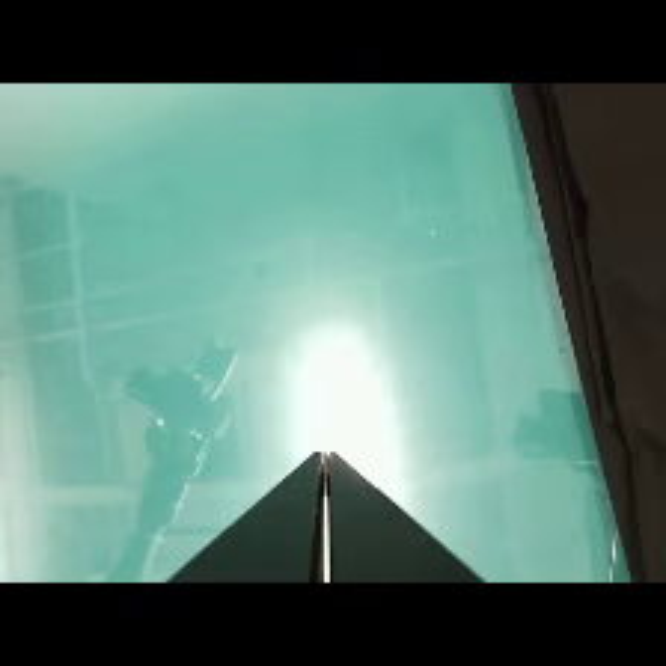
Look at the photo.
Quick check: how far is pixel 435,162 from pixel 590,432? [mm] 159 mm.
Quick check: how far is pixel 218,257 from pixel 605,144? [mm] 215 mm.
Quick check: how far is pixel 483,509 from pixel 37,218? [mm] 343 mm.
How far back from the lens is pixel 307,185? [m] 0.389 m.
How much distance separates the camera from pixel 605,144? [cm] 32.7 cm.
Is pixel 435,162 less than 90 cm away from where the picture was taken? Yep.
